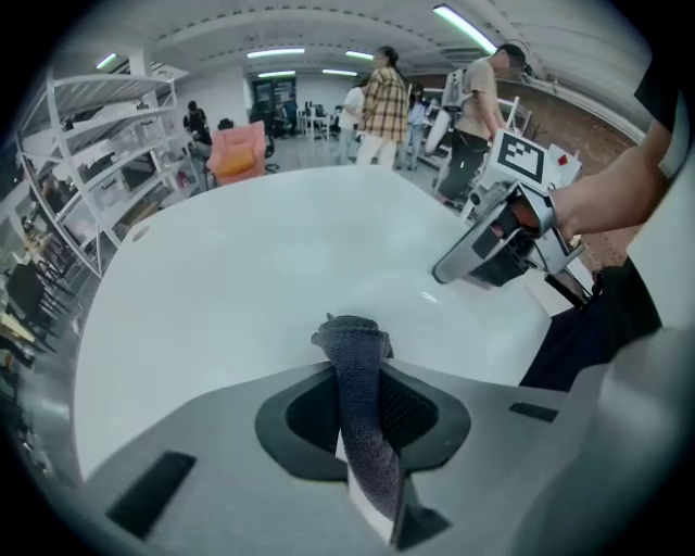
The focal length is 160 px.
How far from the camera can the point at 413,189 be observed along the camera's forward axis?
396 mm

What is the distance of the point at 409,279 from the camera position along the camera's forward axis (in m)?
0.212

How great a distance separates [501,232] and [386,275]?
0.141m

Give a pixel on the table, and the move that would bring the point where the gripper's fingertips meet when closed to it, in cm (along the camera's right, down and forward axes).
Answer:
(272, 261), offset (-11.5, -7.6, 9.7)

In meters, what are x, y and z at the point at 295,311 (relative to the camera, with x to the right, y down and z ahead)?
(-0.061, 0.036, 0.172)

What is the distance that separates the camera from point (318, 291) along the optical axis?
7.42 inches

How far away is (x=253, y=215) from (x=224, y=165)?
186.8 cm

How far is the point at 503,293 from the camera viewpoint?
214 mm

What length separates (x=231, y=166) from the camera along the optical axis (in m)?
1.282

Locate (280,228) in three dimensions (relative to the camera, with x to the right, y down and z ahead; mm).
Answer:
(-115, -79, 246)

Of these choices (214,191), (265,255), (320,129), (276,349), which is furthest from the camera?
(320,129)

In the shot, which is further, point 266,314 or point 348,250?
point 348,250

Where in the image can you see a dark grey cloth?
(364, 418)

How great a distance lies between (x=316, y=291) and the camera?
0.618 feet

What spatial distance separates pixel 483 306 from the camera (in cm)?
19.6

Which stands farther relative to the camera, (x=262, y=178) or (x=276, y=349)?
(x=262, y=178)

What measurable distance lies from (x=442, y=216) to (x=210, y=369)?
465 millimetres

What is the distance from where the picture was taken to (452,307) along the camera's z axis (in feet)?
0.630

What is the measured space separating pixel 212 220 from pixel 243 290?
19.2 centimetres
